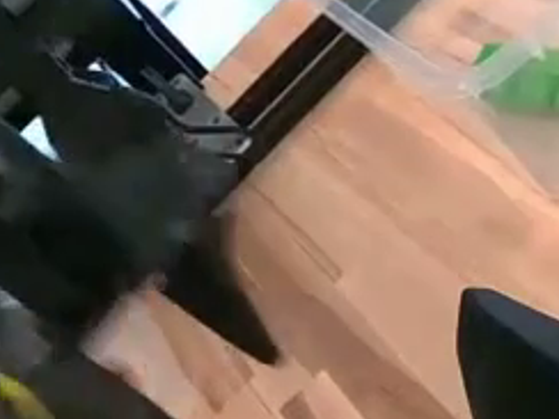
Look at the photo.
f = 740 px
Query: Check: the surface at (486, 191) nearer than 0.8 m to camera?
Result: Yes
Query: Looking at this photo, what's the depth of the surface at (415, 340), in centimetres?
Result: 49.6 cm
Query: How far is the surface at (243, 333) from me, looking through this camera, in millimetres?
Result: 369 mm
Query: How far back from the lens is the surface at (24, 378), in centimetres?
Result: 26.5 cm
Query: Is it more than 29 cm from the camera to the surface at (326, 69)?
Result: Yes
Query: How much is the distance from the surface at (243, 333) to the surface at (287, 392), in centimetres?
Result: 18.0 cm
